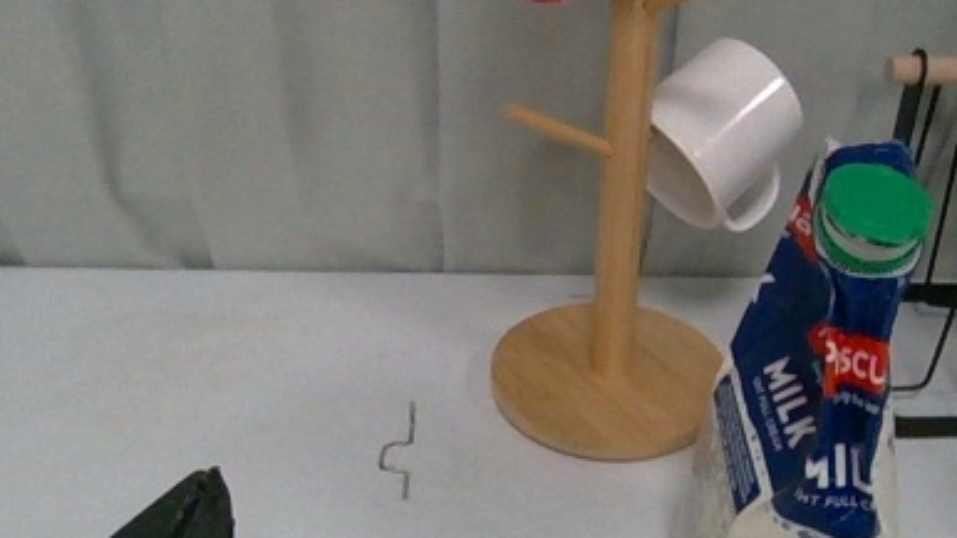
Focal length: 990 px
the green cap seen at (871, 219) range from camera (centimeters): 27
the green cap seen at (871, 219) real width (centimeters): 3
